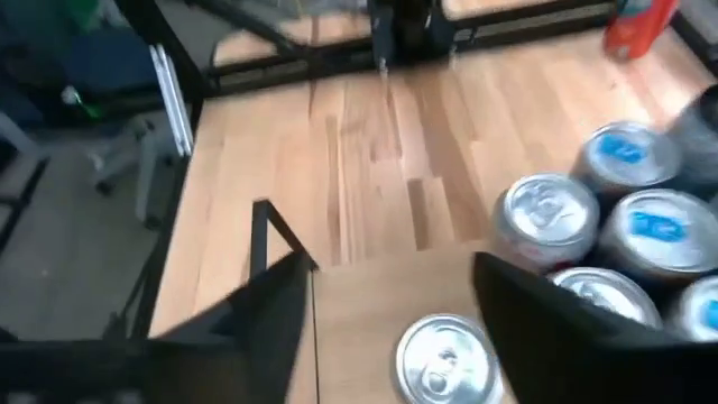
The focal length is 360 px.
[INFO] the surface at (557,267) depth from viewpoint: 22.8cm
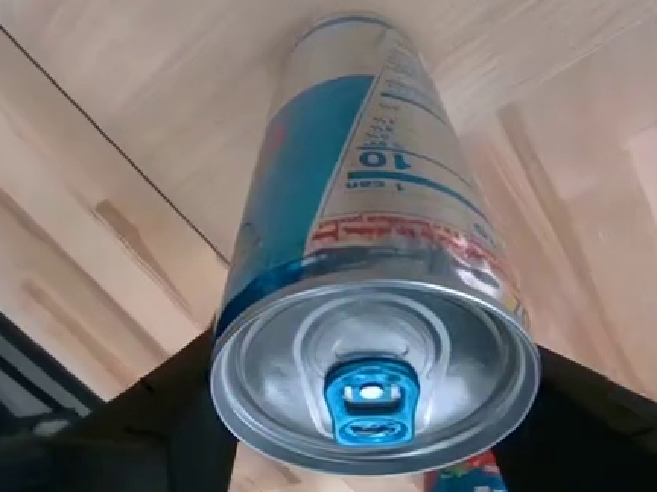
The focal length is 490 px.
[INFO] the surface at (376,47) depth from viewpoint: 13.9cm
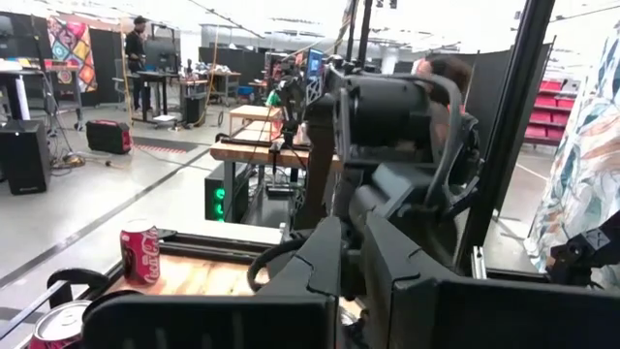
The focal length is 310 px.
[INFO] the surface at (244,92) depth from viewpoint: 535.2cm
